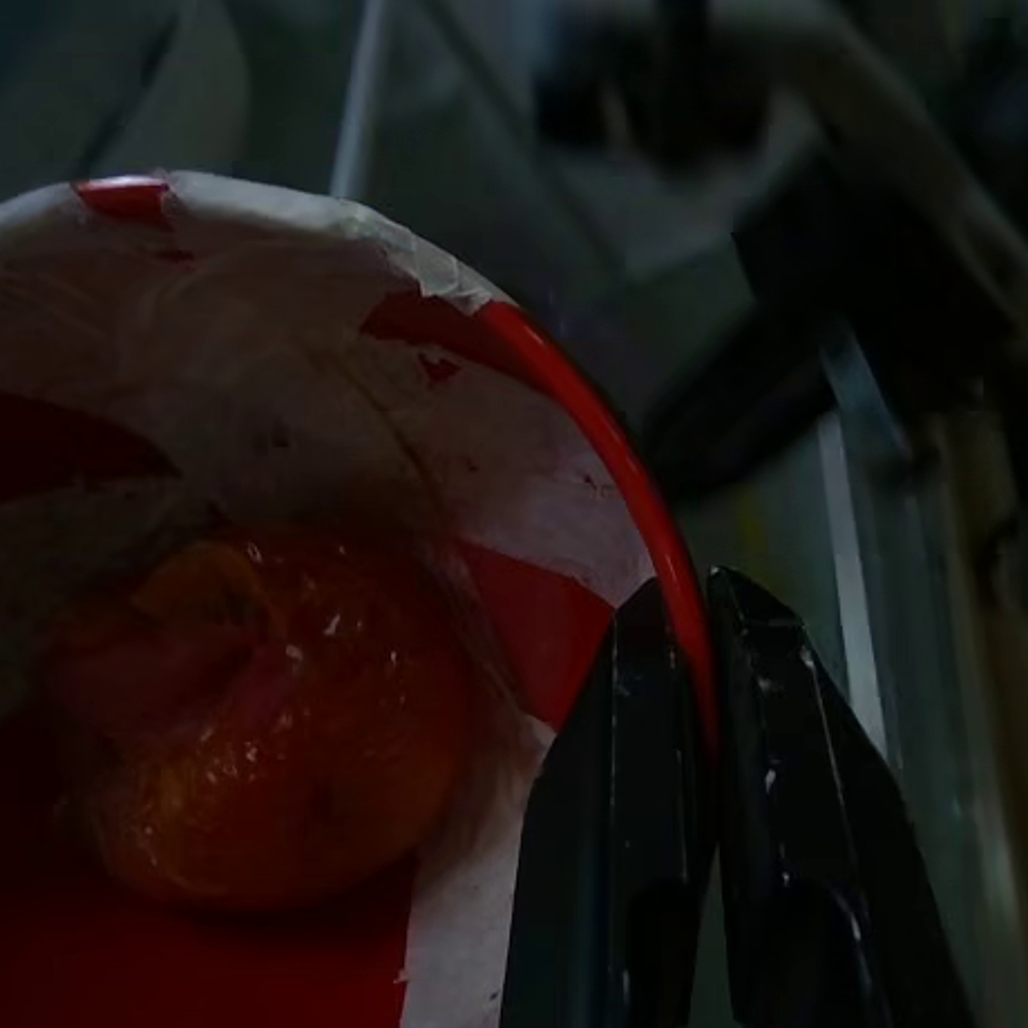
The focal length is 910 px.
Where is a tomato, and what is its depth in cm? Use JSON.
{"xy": [260, 718], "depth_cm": 13.0}
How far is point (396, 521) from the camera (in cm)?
14.9
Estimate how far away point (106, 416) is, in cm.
13.4
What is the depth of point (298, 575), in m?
0.13
